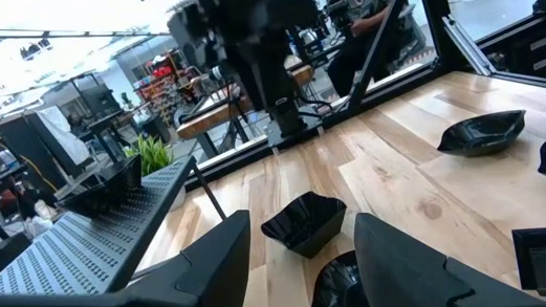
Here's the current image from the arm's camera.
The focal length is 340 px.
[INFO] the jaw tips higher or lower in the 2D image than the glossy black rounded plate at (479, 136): lower
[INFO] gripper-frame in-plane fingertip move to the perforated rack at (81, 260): 20.1 centimetres to the left, then 13.7 centimetres down
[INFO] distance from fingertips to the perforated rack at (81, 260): 30.1 centimetres
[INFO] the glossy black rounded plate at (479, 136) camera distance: 41.6 centimetres
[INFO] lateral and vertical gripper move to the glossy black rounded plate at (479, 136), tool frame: 23.7 centimetres to the right, then 4.7 centimetres down
